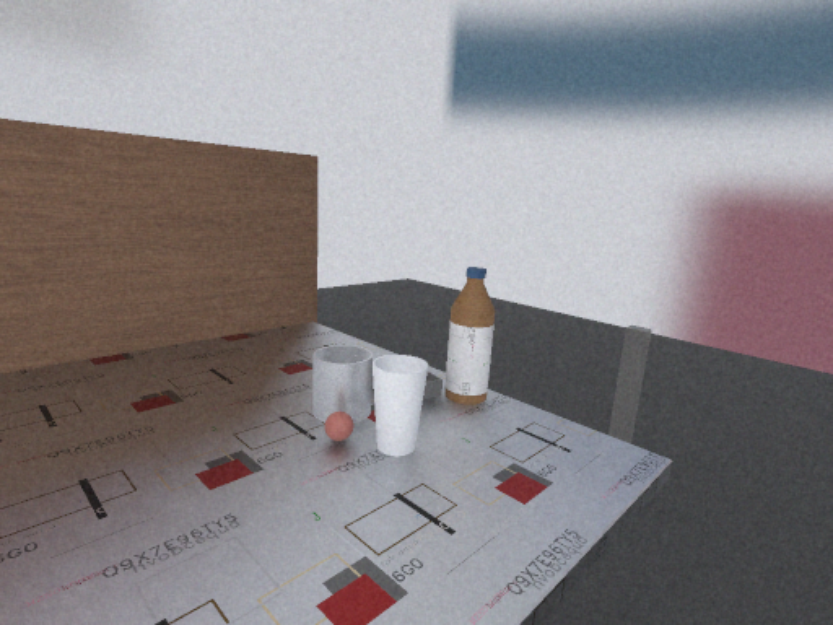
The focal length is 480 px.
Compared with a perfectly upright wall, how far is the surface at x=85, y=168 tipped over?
0°

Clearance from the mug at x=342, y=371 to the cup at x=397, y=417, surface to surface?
50 millimetres

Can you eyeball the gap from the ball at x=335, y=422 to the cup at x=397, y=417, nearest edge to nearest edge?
31 millimetres

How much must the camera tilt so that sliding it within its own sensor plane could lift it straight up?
14°

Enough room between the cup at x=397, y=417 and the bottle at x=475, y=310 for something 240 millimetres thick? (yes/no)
no

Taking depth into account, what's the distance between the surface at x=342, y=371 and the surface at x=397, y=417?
114 millimetres

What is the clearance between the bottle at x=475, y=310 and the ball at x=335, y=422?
190 millimetres

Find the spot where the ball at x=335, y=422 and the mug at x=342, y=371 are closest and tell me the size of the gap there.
22 millimetres

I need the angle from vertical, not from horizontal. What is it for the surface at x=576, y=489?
90°

